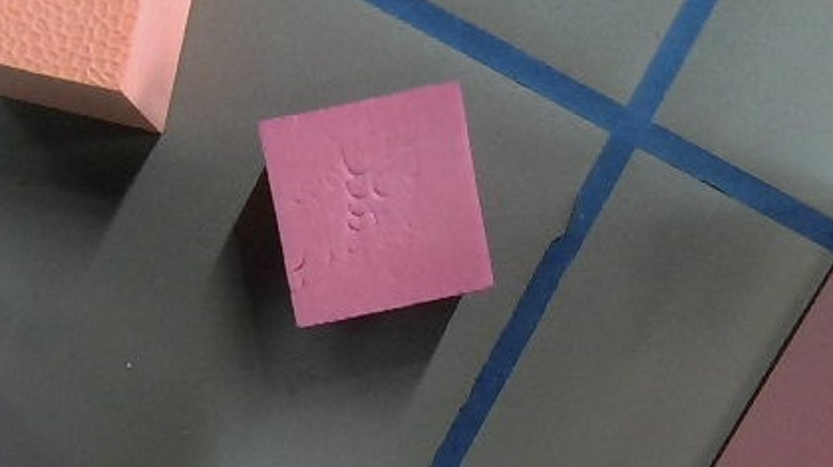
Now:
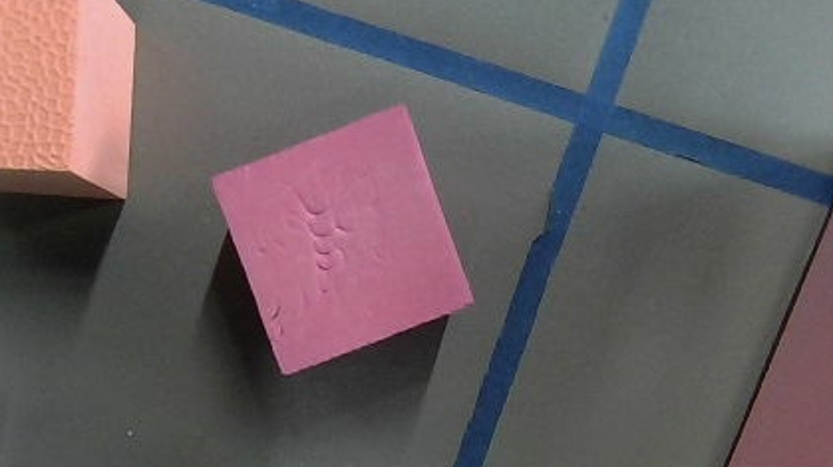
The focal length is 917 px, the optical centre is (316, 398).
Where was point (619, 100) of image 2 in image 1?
[656, 118]
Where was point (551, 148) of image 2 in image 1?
[584, 152]
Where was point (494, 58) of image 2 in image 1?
[544, 56]
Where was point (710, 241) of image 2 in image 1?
[720, 268]
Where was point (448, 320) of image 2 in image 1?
[458, 303]
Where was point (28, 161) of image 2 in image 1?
[81, 75]
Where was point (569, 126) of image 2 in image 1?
[605, 134]
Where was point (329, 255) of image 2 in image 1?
[361, 216]
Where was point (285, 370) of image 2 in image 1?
[300, 322]
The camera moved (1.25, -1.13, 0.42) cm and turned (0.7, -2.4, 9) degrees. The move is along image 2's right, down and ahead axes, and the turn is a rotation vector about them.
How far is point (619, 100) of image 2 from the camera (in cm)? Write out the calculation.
In image 1: (656, 118)
Lens distortion: small
Without the rotation = (656, 118) rotated by (-0.7, 2.4, -9) degrees = (651, 73)
Disparity in x = 651 - 619 = 32 px
Pixels from centre = 651 - 316 = 335 px
Depth = (focal length × move right - pixels from centre × move ahead) / disparity = (917 × 1.25 - 335 × 0.42) / 32 = (1146.25 - 140.7) / 32 = 1005.55 / 32 = 31.4 cm
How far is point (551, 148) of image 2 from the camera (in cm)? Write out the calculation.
In image 1: (584, 152)
Lens distortion: small
Without the rotation = (584, 152) rotated by (-0.7, 2.4, -9) degrees = (584, 119)
Disparity in x = 584 - 551 = 33 px
Pixels from centre = 584 - 316 = 268 px
Depth = (focal length × move right - pixels from centre × move ahead) / disparity = (917 × 1.25 - 268 × 0.42) / 33 = (1146.25 - 112.56) / 33 = 1033.69 / 33 = 31.3 cm
